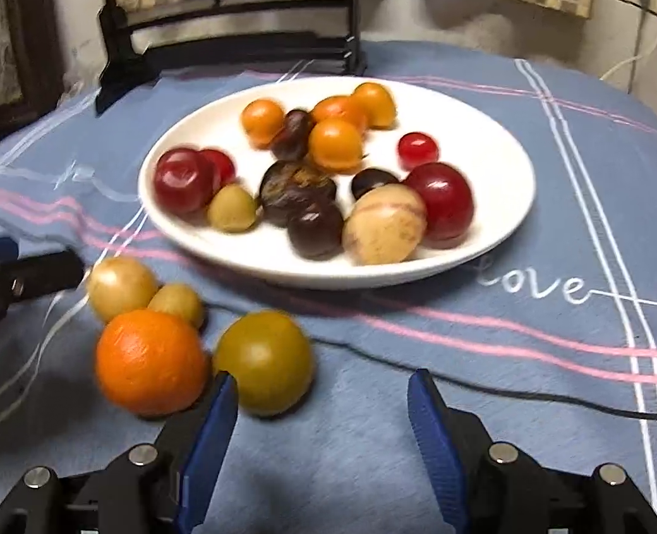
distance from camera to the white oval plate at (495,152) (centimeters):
25
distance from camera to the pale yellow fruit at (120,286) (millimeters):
159
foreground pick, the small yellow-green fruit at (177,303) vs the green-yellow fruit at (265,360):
green-yellow fruit
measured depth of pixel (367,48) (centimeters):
50
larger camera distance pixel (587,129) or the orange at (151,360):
pixel (587,129)
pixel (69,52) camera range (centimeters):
116
